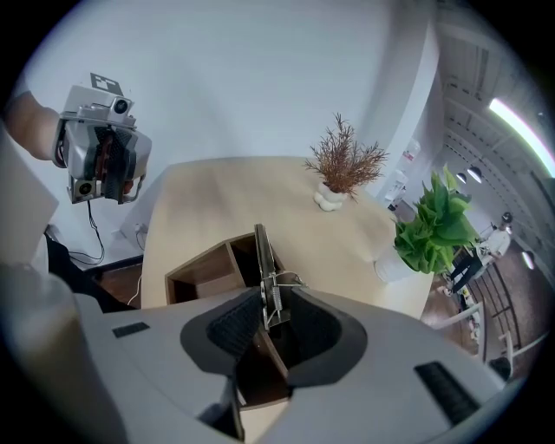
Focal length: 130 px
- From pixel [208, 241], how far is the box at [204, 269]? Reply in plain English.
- From pixel [208, 241] to the box at [204, 269] it is 118 mm.
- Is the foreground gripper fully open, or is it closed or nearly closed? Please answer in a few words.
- Closed or nearly closed.
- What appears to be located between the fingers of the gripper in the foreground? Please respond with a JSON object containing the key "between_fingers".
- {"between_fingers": "a thin, dark, elongated item with pale cord or wire around it"}
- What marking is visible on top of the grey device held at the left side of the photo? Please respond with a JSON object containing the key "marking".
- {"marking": "a black-and-white square pattern resembling a printed visual marker"}
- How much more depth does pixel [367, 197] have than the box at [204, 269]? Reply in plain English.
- The depth of pixel [367, 197] minus the depth of the box at [204, 269] comes out to 428 mm.
